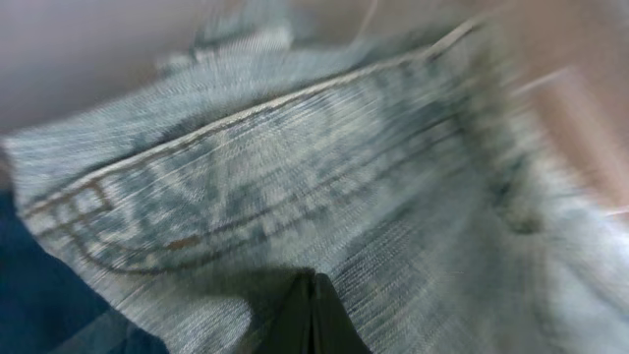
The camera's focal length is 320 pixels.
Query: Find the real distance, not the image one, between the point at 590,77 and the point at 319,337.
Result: 21.1 centimeters
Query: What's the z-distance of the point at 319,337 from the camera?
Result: 6.1 centimeters
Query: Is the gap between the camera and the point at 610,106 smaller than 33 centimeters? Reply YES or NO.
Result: YES
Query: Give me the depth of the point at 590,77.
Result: 17.7 centimeters
